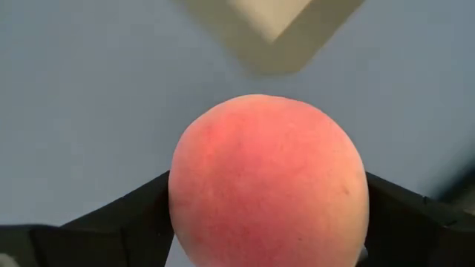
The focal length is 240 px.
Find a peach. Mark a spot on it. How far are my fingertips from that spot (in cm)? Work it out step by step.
Where the fingertips would meet: at (261, 175), depth ≈ 10.9 cm
Peach: at (268, 185), depth ≈ 7.1 cm
Forward = object depth − fingertip depth = 7.1 − 10.9 = -3.8 cm
Right of the fingertips ≈ -0.2 cm
Down from the fingertips ≈ -0.3 cm
Straight-line distance = √(forward² + right² + down²) = √((-3.8)² + (-0.2)² + (-0.3)²) = 3.8 cm
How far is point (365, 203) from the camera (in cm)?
7.5
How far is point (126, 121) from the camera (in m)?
0.174
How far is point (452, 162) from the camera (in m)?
0.217
